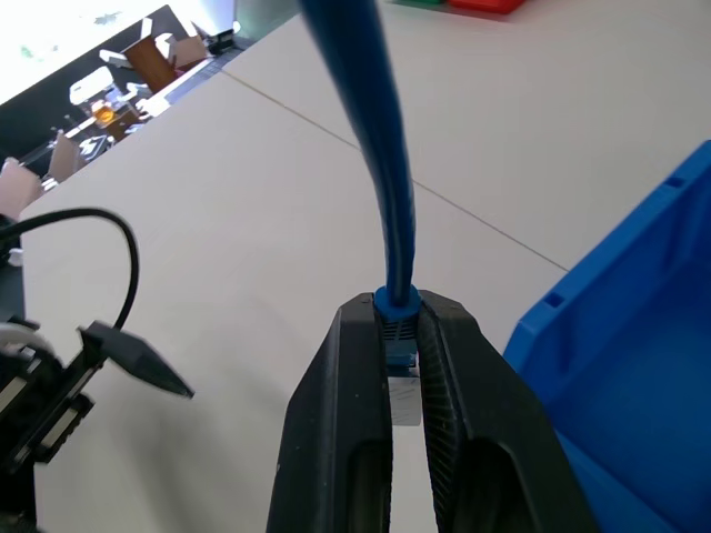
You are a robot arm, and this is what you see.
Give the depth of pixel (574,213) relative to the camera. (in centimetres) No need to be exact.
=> 31 centimetres.
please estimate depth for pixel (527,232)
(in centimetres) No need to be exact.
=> 32 centimetres.
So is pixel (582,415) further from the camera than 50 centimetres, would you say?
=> No.
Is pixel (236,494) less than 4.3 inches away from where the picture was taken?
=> No.
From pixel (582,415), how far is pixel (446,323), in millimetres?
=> 189 millimetres.
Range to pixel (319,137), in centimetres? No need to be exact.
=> 48 centimetres.
